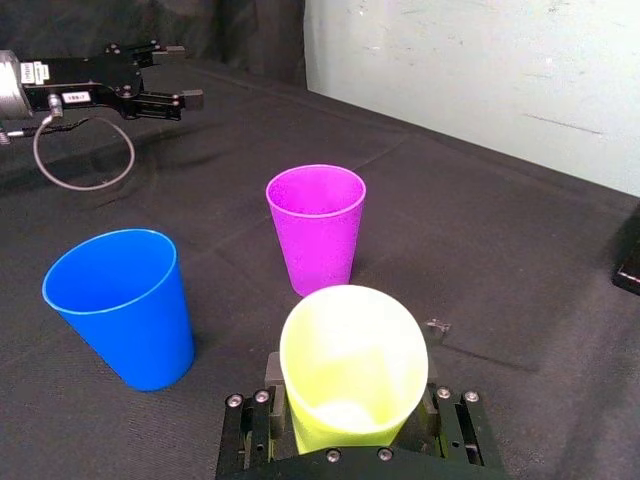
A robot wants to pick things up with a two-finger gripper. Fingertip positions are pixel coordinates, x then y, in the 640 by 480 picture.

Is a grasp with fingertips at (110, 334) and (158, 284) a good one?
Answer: No

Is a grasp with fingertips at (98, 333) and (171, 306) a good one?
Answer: No

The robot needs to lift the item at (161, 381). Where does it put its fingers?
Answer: [[47, 345], [204, 274]]

